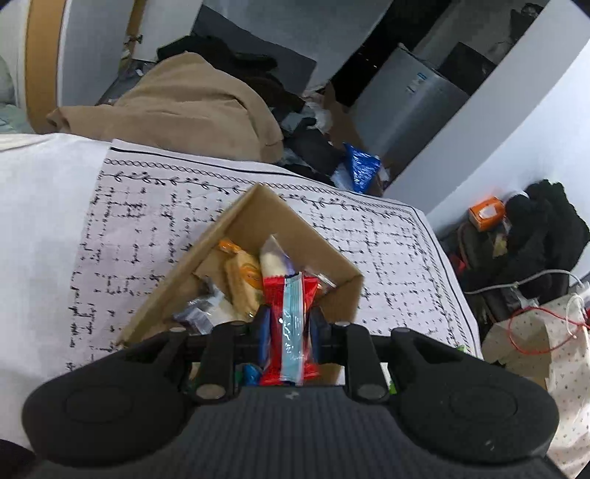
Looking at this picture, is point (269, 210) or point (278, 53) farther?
point (278, 53)

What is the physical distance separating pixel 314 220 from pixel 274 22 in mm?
1584

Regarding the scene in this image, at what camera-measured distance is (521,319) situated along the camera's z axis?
0.557 metres

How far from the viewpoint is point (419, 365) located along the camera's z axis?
6.8cm

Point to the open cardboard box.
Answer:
(254, 217)

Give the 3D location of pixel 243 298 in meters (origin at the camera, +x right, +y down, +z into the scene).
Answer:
(-0.047, 0.052, 0.262)

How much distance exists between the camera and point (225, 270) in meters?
0.299

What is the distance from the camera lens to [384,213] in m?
0.530

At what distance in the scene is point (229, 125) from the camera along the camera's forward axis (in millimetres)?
561

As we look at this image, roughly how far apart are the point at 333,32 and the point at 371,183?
3.672ft

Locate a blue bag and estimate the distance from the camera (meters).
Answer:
(360, 166), 1.145 meters

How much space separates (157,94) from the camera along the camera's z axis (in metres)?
0.562

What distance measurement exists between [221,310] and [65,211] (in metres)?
0.234

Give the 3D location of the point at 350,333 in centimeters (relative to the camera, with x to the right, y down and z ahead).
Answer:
(2.1, 3.1, 9.3)

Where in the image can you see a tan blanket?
(184, 100)

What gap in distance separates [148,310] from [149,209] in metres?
0.196

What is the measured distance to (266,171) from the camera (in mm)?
453

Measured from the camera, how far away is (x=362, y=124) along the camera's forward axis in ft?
4.712

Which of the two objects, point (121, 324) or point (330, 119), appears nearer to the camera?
point (121, 324)

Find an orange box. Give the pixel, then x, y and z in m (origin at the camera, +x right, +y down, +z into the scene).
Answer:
(487, 212), at (0.752, -0.126, 0.853)

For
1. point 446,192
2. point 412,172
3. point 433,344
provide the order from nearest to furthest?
point 433,344
point 446,192
point 412,172
